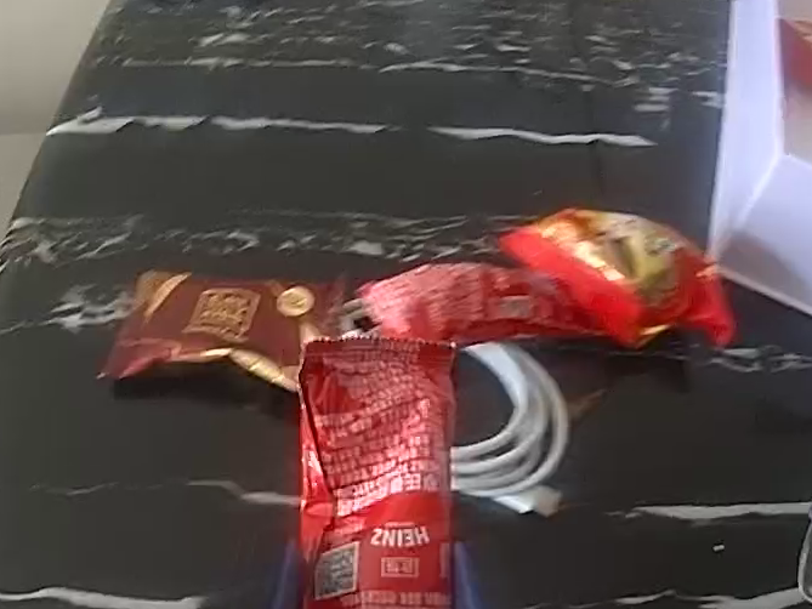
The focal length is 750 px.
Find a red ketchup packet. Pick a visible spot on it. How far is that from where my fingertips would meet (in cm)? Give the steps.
Where the fingertips would meet: at (375, 547), depth ≈ 13.1 cm
Red ketchup packet: at (376, 402), depth ≈ 13.4 cm
Forward = object depth - fingertip depth = 13.4 - 13.1 = 0.3 cm
Right of the fingertips ≈ 0.0 cm
Down from the fingertips ≈ -2.6 cm
Straight-line distance = sqrt(forward^2 + right^2 + down^2) = sqrt(0.3^2 + 0.0^2 + (-2.6)^2) = 2.6 cm
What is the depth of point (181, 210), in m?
0.256
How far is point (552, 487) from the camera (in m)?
0.205
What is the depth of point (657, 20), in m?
0.339
